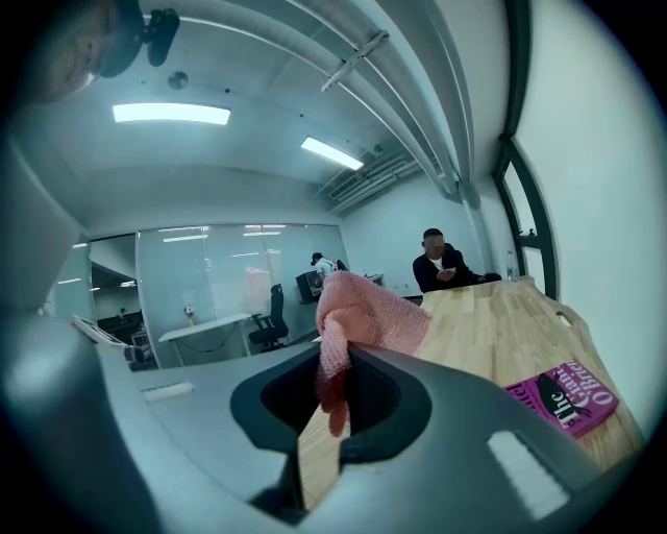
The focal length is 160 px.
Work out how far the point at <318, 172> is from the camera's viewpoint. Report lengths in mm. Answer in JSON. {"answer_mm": 3191}
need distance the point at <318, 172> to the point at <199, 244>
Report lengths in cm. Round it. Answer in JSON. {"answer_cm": 275}
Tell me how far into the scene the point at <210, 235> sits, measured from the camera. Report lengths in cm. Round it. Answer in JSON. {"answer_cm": 220}
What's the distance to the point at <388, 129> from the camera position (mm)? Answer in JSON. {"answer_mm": 2150}
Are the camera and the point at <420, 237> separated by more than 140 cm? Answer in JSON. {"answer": true}
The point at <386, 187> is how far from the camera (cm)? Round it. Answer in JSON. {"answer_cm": 339}
